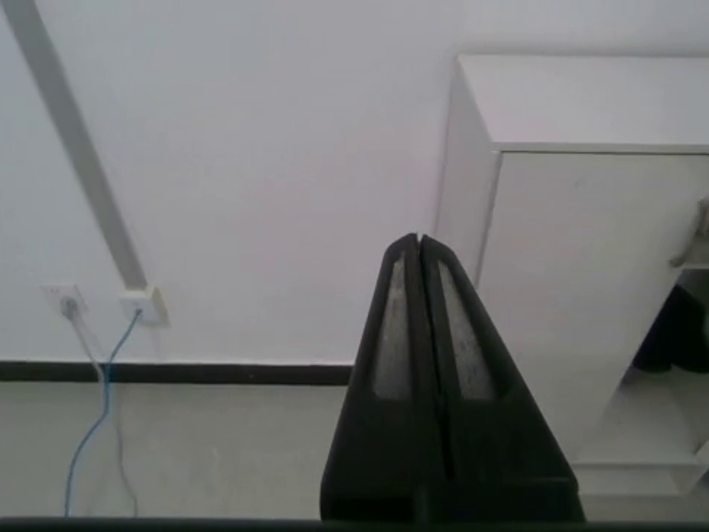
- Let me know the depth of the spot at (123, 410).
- 121.1 centimeters.
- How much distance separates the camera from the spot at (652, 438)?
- 96.5 centimeters.
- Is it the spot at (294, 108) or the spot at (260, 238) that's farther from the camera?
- The spot at (260, 238).
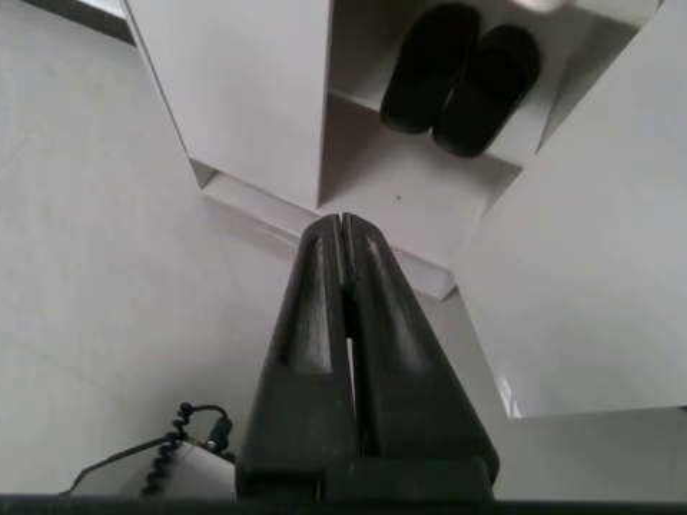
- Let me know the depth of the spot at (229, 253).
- 100.2 centimeters.
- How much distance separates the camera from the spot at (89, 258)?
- 98.8 centimeters.
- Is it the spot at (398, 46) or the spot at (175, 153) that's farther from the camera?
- The spot at (175, 153).
